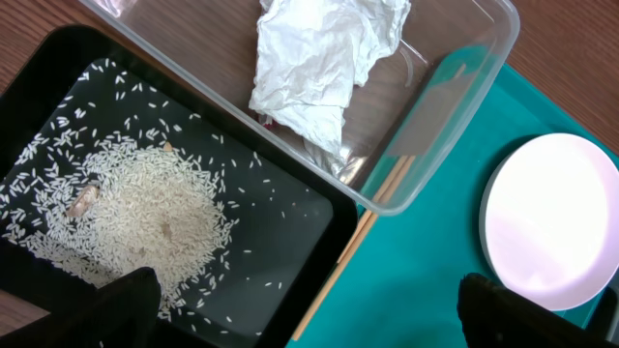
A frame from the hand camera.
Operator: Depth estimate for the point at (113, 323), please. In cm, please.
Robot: approximately 7.4 centimeters
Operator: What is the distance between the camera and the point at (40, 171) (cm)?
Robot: approximately 24.8 centimeters
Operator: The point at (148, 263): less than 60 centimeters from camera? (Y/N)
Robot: Y
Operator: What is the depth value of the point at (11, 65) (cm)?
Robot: approximately 24.9 centimeters
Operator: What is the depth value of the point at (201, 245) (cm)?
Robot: approximately 27.3 centimeters
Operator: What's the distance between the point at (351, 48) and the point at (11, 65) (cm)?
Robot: approximately 27.2 centimeters
